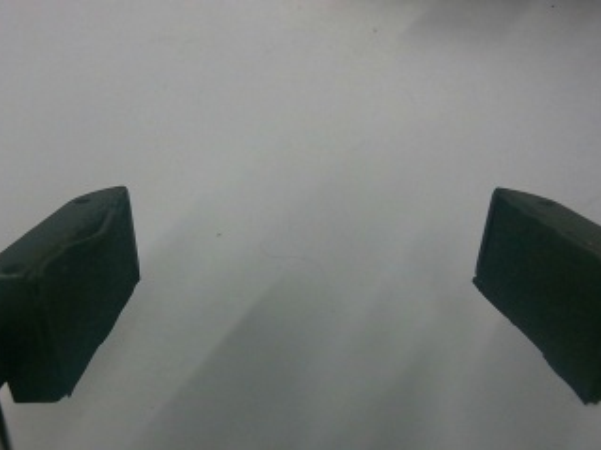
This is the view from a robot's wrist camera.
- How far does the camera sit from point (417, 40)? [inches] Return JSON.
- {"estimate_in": 7.6}
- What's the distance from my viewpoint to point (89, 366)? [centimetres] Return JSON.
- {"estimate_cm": 11.7}
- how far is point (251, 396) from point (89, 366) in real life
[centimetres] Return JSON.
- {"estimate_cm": 4.9}
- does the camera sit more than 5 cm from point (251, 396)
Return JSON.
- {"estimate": true}
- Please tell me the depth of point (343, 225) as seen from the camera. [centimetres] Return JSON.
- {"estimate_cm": 14.0}
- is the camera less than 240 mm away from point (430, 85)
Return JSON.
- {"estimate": true}
